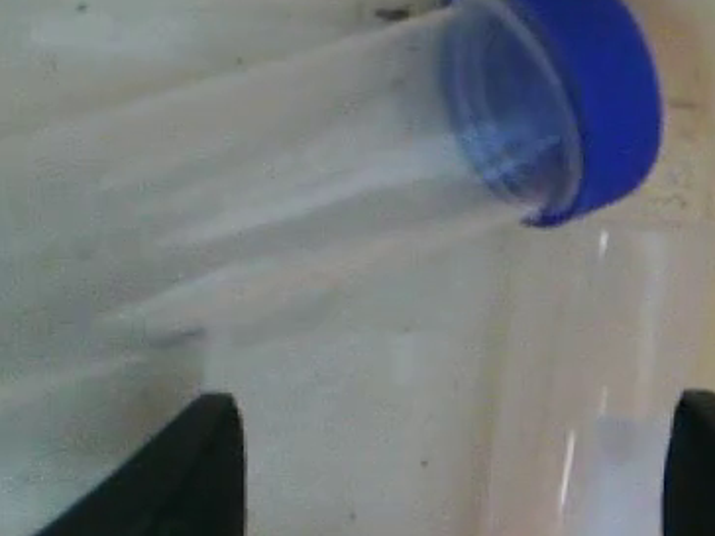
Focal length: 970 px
forward fingertip travel left to the orange-capped tube @ (x=596, y=436) (centimeters):
4.1
the orange-capped tube @ (x=596, y=436) horizontal offset from tool tip (centimeters):
right: 2.4
